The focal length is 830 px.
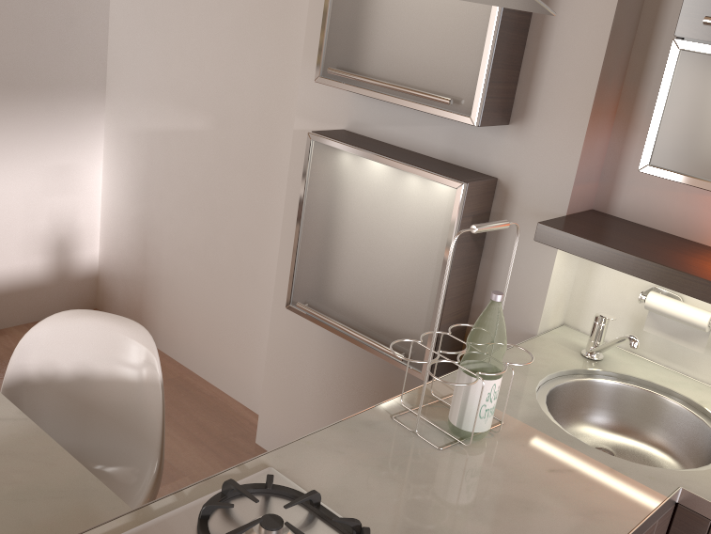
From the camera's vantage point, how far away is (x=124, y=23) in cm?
365

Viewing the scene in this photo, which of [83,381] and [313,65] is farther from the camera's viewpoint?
[313,65]

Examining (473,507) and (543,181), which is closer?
(473,507)

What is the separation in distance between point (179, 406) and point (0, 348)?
904 millimetres

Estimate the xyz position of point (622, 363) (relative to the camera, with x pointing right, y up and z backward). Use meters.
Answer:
(0.71, -0.26, -2.24)

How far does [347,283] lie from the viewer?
2.57 meters

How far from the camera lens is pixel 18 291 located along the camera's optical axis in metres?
3.84

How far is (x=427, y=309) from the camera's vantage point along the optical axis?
2377 millimetres

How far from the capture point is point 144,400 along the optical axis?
213 cm

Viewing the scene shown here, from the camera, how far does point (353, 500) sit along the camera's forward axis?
1.49 m

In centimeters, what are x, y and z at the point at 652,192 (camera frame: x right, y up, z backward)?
(78, 20, -220)

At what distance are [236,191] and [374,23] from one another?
119 cm

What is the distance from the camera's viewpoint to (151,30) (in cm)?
353

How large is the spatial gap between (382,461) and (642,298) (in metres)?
0.94

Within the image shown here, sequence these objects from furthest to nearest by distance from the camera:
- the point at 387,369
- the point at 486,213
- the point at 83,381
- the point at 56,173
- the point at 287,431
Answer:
the point at 56,173
the point at 287,431
the point at 387,369
the point at 486,213
the point at 83,381

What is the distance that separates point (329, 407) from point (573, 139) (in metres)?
1.31

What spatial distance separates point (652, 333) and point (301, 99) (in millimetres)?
1348

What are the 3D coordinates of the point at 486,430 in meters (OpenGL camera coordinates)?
(0.27, -0.34, -1.73)

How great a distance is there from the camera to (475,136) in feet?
7.76

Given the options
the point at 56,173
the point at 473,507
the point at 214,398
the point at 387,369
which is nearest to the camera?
the point at 473,507

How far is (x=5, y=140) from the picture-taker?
355cm

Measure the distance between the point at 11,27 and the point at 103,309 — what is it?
55.8 inches
